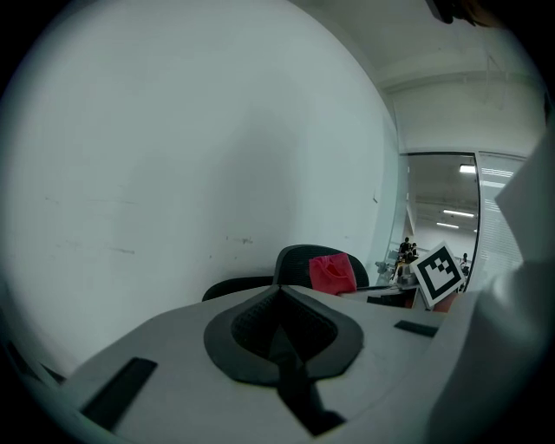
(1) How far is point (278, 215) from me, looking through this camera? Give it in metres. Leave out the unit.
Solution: 0.370
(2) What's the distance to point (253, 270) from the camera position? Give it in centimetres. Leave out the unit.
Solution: 34.6
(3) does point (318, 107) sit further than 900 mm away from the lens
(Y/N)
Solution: N
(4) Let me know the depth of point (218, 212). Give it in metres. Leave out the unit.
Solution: 0.285
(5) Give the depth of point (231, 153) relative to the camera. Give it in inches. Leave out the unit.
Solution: 11.1
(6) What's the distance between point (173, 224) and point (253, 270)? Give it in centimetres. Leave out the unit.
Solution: 23.1
